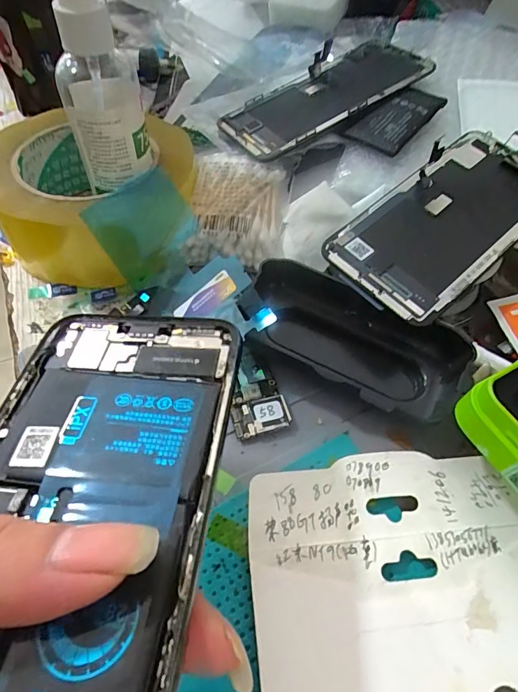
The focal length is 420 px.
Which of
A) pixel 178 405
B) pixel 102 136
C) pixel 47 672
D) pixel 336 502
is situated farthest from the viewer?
pixel 102 136

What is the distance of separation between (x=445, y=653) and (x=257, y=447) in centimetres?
10.0

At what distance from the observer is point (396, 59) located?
29.9cm

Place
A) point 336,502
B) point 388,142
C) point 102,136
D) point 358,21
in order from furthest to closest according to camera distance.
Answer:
point 358,21
point 388,142
point 102,136
point 336,502

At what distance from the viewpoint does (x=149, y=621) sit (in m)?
0.09

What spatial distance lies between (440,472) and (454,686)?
7.2cm

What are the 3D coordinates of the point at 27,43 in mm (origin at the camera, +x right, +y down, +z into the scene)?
(-144, -187, 261)

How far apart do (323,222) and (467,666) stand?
0.690ft

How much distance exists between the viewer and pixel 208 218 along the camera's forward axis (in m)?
0.24

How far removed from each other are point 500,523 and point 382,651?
0.233 feet

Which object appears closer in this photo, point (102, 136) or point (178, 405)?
point (178, 405)

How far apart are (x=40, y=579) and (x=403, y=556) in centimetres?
13.0

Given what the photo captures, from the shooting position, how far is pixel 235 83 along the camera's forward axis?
1.109 feet

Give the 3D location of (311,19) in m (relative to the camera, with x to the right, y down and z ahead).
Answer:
(0.044, -0.279, 0.360)

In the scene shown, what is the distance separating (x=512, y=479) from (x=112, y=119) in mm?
233

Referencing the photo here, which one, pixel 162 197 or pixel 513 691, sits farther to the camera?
pixel 162 197

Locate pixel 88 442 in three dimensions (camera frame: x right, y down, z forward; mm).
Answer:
(-48, 27, 118)

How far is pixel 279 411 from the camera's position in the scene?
198mm

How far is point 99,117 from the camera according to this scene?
0.661ft

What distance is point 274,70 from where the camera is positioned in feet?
1.12

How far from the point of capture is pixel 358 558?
15.9 cm

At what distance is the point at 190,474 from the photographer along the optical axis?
111 mm

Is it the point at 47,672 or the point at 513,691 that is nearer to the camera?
the point at 47,672
